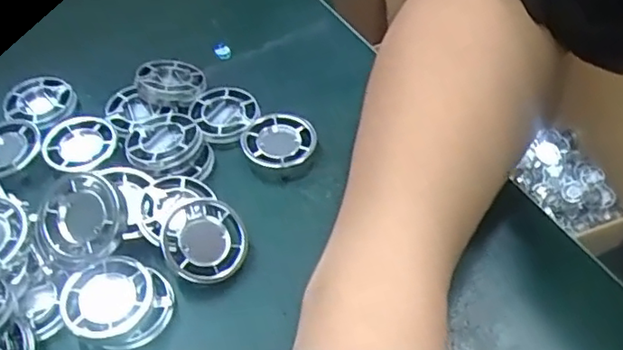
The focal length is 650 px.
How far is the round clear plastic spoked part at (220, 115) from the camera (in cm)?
35.9
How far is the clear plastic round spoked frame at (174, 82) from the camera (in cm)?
37.2
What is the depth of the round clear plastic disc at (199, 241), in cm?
29.7
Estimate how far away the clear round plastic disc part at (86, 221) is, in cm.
28.6
